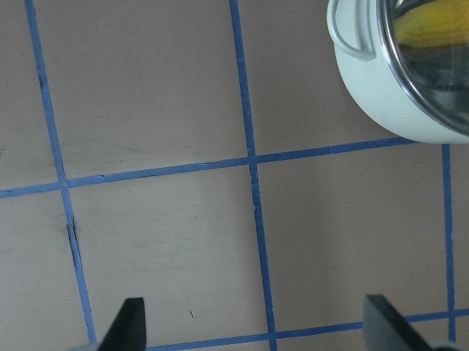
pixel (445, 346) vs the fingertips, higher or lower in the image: Lower
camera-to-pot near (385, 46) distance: 29.6 centimeters
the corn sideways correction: Right 20.2 centimeters
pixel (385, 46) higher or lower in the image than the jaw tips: Higher
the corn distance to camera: 35.4 centimeters
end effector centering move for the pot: Right 12.2 centimeters, up 15.0 centimeters
